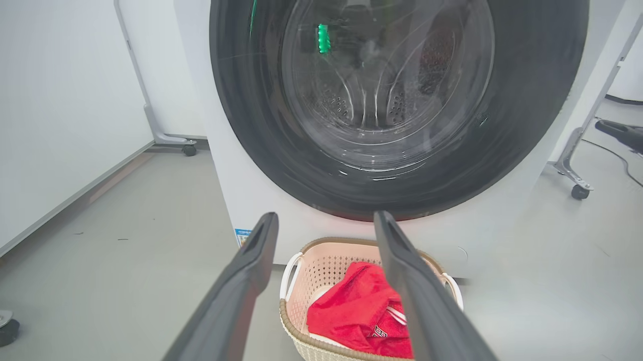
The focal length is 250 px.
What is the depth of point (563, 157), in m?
0.968
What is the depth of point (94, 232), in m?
0.613
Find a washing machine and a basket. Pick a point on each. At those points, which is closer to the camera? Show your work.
Washing machine: pixel (383, 102), depth ≈ 40.5 cm
Basket: pixel (324, 258), depth ≈ 50.3 cm
Depths: 40.5 < 50.3
Closer to the camera: washing machine
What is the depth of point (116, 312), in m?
0.454
